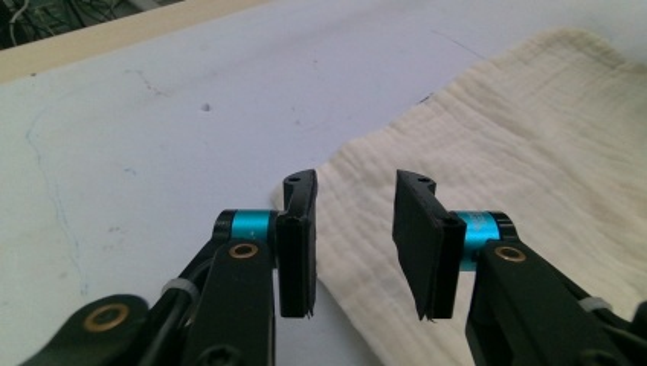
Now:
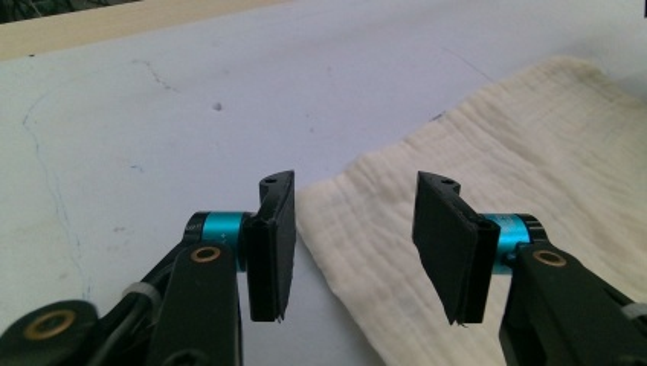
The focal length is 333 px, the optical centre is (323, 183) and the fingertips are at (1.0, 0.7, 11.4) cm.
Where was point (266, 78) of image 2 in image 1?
[252, 76]
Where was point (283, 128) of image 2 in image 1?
[269, 123]
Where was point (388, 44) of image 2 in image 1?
[374, 32]
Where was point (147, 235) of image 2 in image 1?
[140, 233]
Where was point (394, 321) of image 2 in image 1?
[376, 301]
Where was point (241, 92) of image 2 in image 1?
[229, 91]
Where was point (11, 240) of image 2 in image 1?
[16, 244]
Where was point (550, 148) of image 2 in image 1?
[543, 122]
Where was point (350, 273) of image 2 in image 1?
[333, 258]
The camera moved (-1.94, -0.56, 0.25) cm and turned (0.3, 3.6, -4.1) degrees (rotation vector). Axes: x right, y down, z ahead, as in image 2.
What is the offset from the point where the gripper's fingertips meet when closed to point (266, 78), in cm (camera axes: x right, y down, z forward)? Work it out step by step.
Match in image 1: (252, 76)
Lens distortion: small
Corrected for the turn = (252, 76) rotated by (-0.3, -3.6, 4.1) degrees = (238, 71)
Disparity in x = 238 - 266 = -28 px
Pixels from centre = 238 - 323 = -85 px
Depth = (focal length * move right - pixels from centre * move ahead) / disparity = (333 * (-1.94) - (-85) * 0.25) / (-28) = (-646.02 - (-21.25)) / (-28) = -624.77 / (-28) = 22.3 cm
Right of the camera = (x - centre x) * depth / focal length = (266 - 323) * 22.3 / 333 = -3.8 cm
Down from the camera = (y - centre y) * depth / focal length = (78 - 183) * 22.3 / 333 = -7.0 cm
From the fingertips = (right, down, depth) - fingertips = (-3.8, -7.0, 22.3) - (1.0, 0.7, 11.4) = (-4.8, -7.7, 10.9) cm
Between the fingers? no
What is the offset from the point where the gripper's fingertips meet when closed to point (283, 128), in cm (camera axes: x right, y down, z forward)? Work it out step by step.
Match in image 1: (269, 123)
Lens distortion: small
Corrected for the turn = (269, 123) rotated by (-0.3, -3.6, 4.1) degrees = (252, 120)
Disparity in x = 252 - 283 = -31 px
Pixels from centre = 252 - 323 = -71 px
Depth = (focal length * move right - pixels from centre * move ahead) / disparity = (333 * (-1.94) - (-71) * 0.25) / (-31) = (-646.02 - (-17.75)) / (-31) = -628.27 / (-31) = 20.3 cm
Right of the camera = (x - centre x) * depth / focal length = (283 - 323) * 20.3 / 333 = -2.4 cm
Down from the camera = (y - centre y) * depth / focal length = (128 - 183) * 20.3 / 333 = -3.4 cm
From the fingertips = (right, down, depth) - fingertips = (-2.4, -3.4, 20.3) - (1.0, 0.7, 11.4) = (-3.4, -4.1, 8.9) cm
Between the fingers? no
